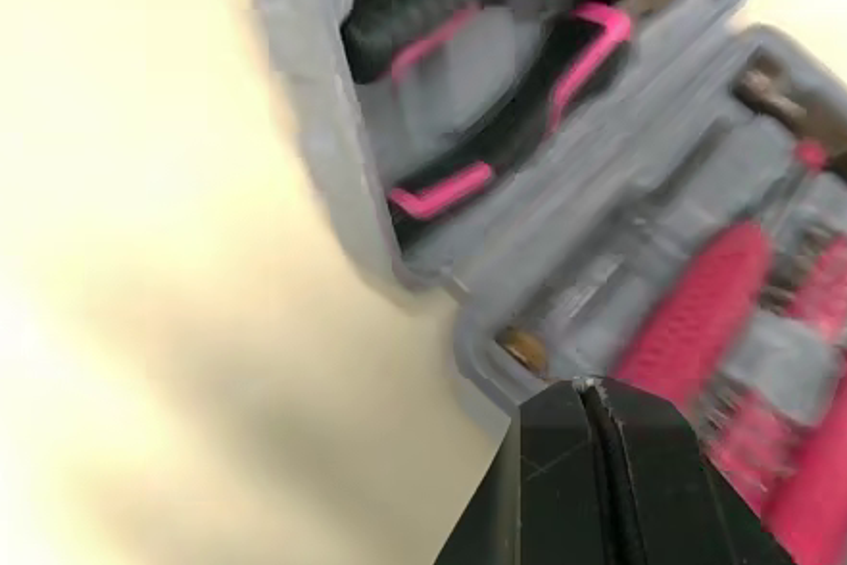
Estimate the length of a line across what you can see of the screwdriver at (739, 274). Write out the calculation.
Physical span ≈ 2.2 cm
Opposite edges: (701, 251), (761, 288)
Span in pixels = √((761 − 701)² + (288 − 251)²) = 70 px
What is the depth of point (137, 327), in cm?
16.4
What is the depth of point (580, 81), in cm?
19.9
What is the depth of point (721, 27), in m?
0.278
